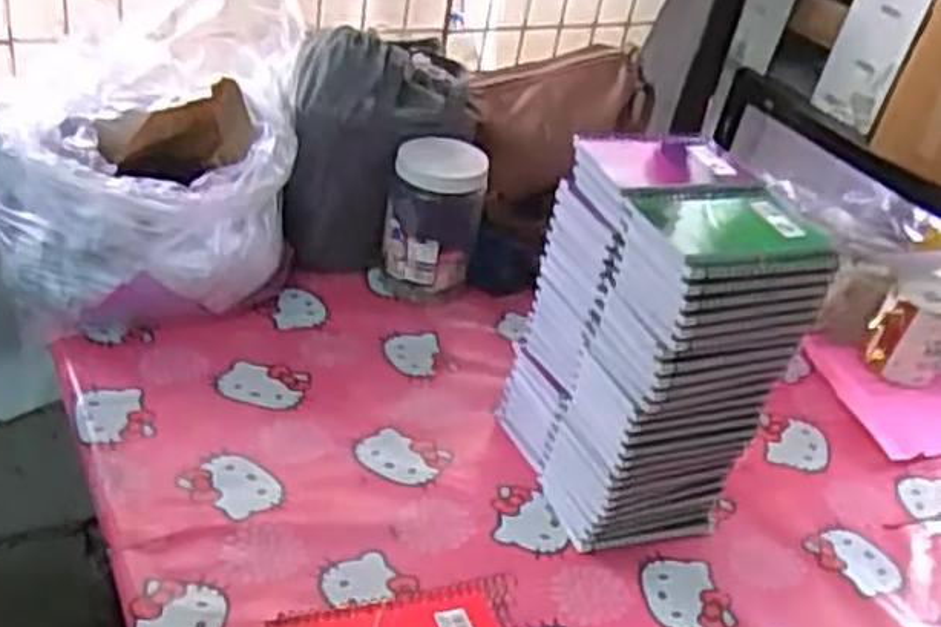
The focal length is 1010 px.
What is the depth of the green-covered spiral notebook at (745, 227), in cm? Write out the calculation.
Endpoints: (629, 196), (836, 258)
Actual size ≈ 15.9 cm
Size in pixels = sqrt((836 - 629)^2 + (258 - 196)^2) = 216 px
Distance = focal length * actual size / size in pixels = 1010 * 15.9 / 216 = 74.3 cm
